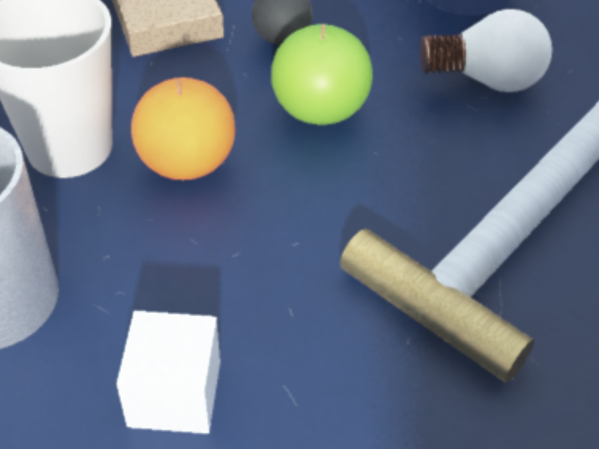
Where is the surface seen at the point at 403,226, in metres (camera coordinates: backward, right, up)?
(-0.592, 0.062, -0.001)

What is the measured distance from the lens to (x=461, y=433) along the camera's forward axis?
50.7cm

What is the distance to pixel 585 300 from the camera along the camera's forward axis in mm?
559

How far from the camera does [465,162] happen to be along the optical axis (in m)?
0.626

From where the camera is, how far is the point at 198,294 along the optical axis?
560mm

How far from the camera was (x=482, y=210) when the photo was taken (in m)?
0.601

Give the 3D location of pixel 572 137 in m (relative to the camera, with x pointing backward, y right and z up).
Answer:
(-0.607, 0.169, 0.054)

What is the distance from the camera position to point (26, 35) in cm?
59.4

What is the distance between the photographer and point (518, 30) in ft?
2.061

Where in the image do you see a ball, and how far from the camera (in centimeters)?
[281, 13], 66.5 centimeters

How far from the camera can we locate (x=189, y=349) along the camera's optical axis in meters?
0.488
